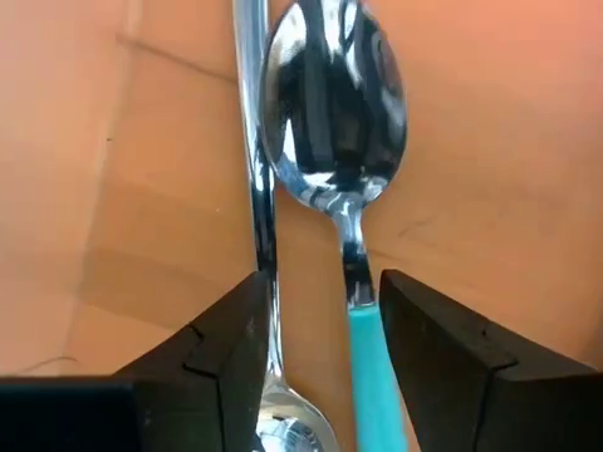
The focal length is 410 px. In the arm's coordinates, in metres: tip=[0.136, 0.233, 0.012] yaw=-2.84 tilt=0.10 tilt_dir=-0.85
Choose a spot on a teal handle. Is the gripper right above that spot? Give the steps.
Teal handle: at (376, 394)
Spot straight below the gripper: (330, 265)
Gap right in the picture: about 0.014 m
Gap up in the picture: about -0.038 m
Picture right, in the arm's axes = (cos(yaw), sin(yaw)) = (cos(-2.84), sin(-2.84)) = (-0.955, -0.297)
Picture up, in the arm's axes = (-sin(yaw), cos(yaw)) = (0.297, -0.955)
Move = gap right * picture right + gap up * picture up = 0.014 * (-0.955, -0.297) + (-0.038) * (0.297, -0.955) = (-0.025, 0.032) m
Goal = tip + move = (0.136, 0.233) + (-0.025, 0.032) = (0.111, 0.265) m
Length of the move = sqrt((-0.025)^2 + 0.032^2) = 0.041 m
Lined up (within 0.02 m)? 0.041 >= 0.02, so no
